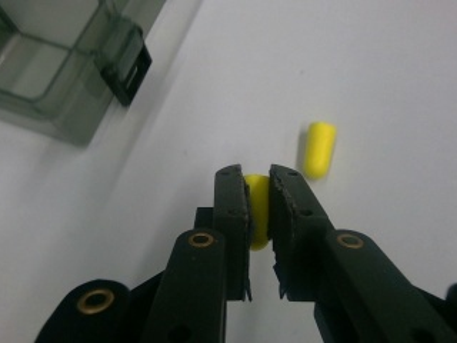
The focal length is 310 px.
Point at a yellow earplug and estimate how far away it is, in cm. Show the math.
Location: (322, 130)
Opposite edges: (315, 177), (324, 123)
Apparent size = √((324 - 315)² + (177 - 123)²) = 55 px
Real size ≈ 2.5 cm
Depth = focal length · real size / apparent size = 310 · 2.5 / 55 = 14.1 cm
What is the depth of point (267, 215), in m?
0.093
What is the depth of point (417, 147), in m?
0.153
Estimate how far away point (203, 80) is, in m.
0.158
